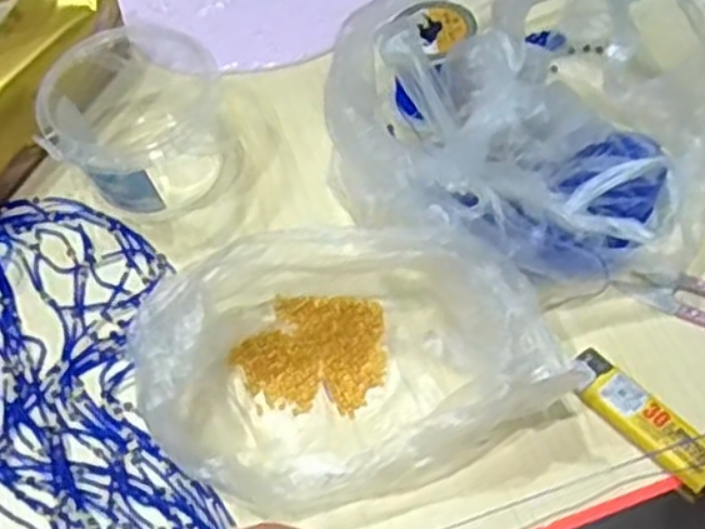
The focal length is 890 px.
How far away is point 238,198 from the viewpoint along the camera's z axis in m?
0.520

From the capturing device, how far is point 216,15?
1.938 ft

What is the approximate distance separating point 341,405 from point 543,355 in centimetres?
10.5

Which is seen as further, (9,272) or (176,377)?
(9,272)

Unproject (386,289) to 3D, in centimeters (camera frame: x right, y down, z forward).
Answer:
(1.8, 1.3, 47.9)

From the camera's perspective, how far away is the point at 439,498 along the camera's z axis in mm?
419

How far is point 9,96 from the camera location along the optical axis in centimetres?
49.4

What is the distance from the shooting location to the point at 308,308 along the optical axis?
1.547ft

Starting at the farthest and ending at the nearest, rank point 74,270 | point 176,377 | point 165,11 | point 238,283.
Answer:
point 165,11 → point 74,270 → point 238,283 → point 176,377

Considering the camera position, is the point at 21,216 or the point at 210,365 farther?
the point at 21,216

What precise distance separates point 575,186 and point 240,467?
226mm

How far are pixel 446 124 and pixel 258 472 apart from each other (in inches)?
7.81

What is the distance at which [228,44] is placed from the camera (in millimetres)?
579

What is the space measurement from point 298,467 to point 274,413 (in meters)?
0.037

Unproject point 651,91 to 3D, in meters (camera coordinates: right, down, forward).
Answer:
(0.172, -0.099, 0.509)

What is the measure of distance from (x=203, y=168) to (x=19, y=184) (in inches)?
4.24

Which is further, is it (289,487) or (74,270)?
(74,270)

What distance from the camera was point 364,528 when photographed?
16.20 inches

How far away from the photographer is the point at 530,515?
1.352 feet

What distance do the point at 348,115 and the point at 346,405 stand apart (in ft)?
0.466

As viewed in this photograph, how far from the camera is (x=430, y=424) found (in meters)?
0.399

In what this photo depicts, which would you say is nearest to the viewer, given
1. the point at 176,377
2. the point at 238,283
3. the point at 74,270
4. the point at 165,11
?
the point at 176,377

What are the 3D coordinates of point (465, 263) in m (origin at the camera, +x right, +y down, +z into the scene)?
(0.053, -0.001, 0.421)
